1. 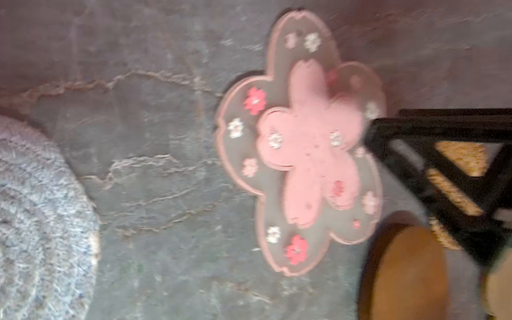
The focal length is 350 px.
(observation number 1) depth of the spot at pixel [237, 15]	21 cm.
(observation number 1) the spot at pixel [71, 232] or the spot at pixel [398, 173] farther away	The spot at pixel [398, 173].
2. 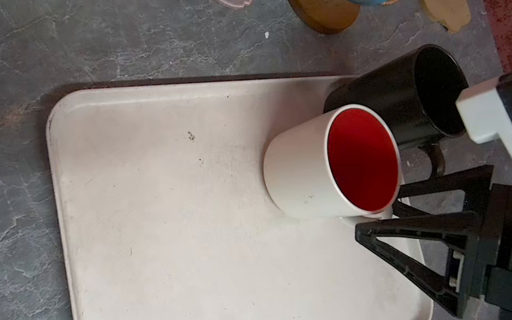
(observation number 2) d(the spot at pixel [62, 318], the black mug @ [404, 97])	33 cm.
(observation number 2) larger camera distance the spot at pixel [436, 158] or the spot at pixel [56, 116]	The spot at pixel [436, 158].
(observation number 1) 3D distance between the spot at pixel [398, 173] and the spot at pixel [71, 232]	17 cm.
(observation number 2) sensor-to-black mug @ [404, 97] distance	36 cm.
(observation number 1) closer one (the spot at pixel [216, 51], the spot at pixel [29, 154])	The spot at pixel [29, 154].
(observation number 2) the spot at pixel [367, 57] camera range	50 cm.
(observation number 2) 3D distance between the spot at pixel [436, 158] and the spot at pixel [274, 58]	17 cm.
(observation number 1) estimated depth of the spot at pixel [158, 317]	17 cm.
